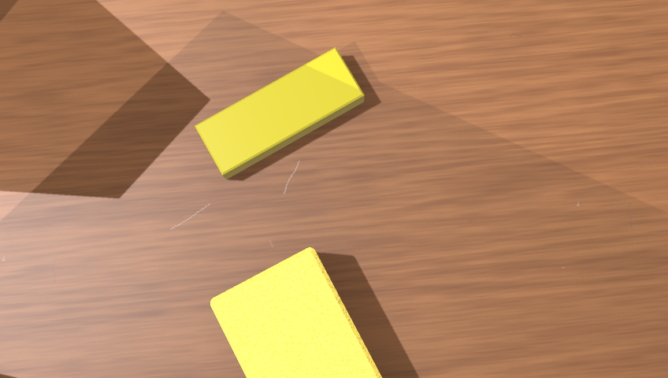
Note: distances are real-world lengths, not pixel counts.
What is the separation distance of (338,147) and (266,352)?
115 millimetres

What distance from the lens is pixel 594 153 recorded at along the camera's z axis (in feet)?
1.341

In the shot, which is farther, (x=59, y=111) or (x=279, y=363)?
(x=59, y=111)

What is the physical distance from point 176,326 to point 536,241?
19.2 centimetres

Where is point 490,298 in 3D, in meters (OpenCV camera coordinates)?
(0.081, 0.057, 0.398)

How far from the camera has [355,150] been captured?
410 millimetres

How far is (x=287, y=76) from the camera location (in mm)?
399

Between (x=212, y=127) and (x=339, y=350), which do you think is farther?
(x=212, y=127)

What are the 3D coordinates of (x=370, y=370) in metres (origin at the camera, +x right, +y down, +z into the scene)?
(0.017, 0.085, 0.360)

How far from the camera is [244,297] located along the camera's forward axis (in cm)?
36.5

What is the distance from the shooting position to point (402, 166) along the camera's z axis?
40.8 centimetres

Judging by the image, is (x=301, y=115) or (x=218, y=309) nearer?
(x=218, y=309)

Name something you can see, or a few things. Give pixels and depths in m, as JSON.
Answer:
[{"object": "block", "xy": [280, 113], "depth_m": 0.396}]

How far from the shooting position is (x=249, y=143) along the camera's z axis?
394 mm

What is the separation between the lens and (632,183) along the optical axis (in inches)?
15.99

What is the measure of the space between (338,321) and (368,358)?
0.022 metres

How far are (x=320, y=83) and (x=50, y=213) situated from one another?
0.158 meters

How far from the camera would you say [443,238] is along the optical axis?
1.321 feet
